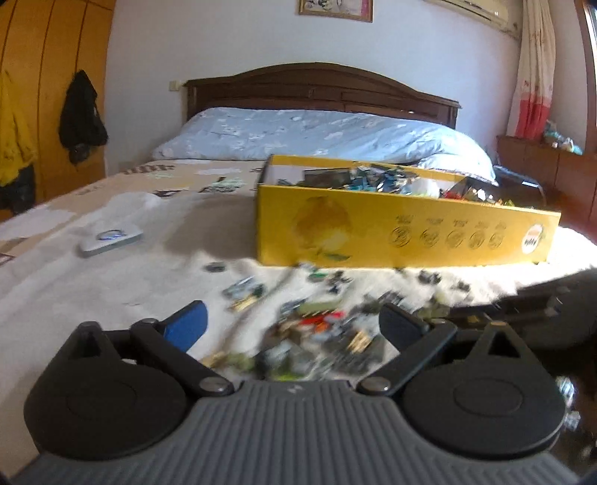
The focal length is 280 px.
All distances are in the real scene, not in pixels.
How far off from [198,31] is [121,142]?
3.883 ft

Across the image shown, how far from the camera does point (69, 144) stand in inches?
61.19

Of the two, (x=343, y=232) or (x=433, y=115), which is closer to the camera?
(x=343, y=232)

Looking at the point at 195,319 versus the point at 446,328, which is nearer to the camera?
the point at 446,328

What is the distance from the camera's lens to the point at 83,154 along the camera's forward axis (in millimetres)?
1726

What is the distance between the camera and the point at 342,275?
0.987ft

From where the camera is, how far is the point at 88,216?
0.437 m

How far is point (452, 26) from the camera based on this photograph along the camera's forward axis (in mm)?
1546

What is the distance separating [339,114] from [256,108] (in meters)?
0.642

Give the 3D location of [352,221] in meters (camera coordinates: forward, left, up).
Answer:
(0.302, -0.061, 0.016)

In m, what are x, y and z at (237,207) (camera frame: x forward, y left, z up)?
(0.505, 0.109, 0.054)

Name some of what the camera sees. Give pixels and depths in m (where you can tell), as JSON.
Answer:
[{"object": "wardrobe", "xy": [52, 93]}, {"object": "dark headboard", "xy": [321, 85], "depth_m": 1.811}, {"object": "pale blanket", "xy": [112, 283], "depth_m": 0.249}, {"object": "blue quilt", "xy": [317, 130], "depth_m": 1.511}, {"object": "long yellow box", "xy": [402, 231], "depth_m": 0.310}]

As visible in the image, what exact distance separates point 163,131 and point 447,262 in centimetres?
232.6

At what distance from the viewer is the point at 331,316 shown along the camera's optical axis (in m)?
0.225

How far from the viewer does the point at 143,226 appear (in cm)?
40.6

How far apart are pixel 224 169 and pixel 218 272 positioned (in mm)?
877

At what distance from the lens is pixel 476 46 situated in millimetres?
1580

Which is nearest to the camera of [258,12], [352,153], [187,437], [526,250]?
[187,437]
